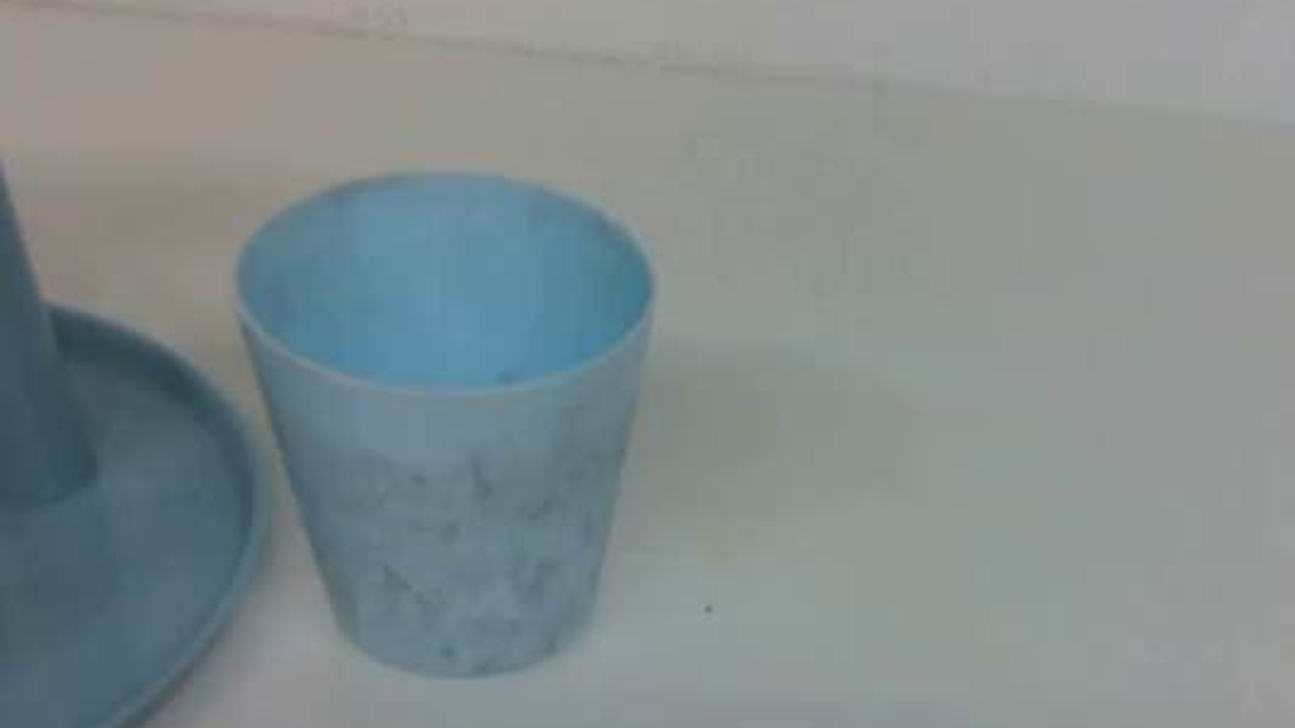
Would the light blue cup at pixel <445, 326> make it through a 29 mm-wide passage?
no

I need the length of the light blue cup at pixel <445, 326>. A rough figure will do.
I'd say 103 mm.

I'd like the distance from the camera to the light blue cup at pixel <445, 326>. A rough figure will do.
It's 317 mm away.

What is the depth value of the blue tray at pixel <127, 573>? A rough figure will do.
About 329 mm from the camera.

